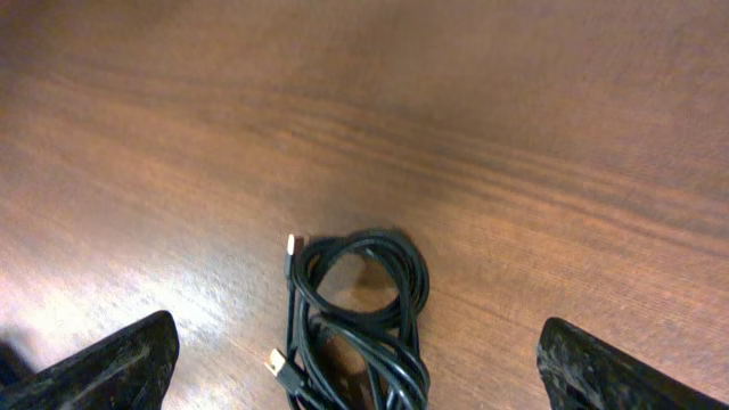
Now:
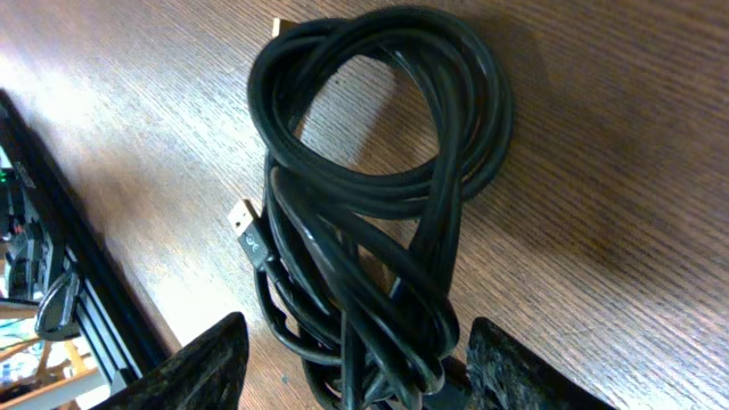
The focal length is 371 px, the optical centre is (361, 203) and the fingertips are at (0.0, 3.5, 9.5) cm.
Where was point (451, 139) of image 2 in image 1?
[404, 287]
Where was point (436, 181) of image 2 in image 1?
[403, 308]
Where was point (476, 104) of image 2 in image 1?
[409, 270]
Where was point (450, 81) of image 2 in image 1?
[396, 261]
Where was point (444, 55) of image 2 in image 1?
[391, 250]
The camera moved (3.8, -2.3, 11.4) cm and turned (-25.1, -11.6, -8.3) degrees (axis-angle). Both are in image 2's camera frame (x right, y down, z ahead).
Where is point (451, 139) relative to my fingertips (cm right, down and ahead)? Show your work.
In image 1: (404, 287)
Lens distortion: small, but the point shifts too little to triangulate reliably
Depth by eye ≈ 10.2 cm
Right of the camera = (x − centre x) × depth ÷ focal length = (451 − 361) × 10.2 ÷ 371 = 2.5 cm
Down from the camera = (y − centre y) × depth ÷ focal length = (139 − 203) × 10.2 ÷ 371 = -1.8 cm
Offset = (right, down, depth) − fingertips = (2.5, -1.8, 10.2) − (0.0, 3.5, 9.5) = (2.5, -5.3, 0.7) cm
Between the fingers? no
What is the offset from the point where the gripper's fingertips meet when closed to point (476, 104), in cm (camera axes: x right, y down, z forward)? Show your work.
In image 1: (409, 270)
Lens distortion: small, but the point shifts too little to triangulate reliably
Depth by eye ≈ 11.7 cm
Right of the camera = (x − centre x) × depth ÷ focal length = (476 − 361) × 11.7 ÷ 371 = 3.6 cm
Down from the camera = (y − centre y) × depth ÷ focal length = (104 − 203) × 11.7 ÷ 371 = -3.1 cm
Offset = (right, down, depth) − fingertips = (3.6, -3.1, 11.7) − (0.0, 3.5, 9.5) = (3.6, -6.6, 2.2) cm
Between the fingers? no
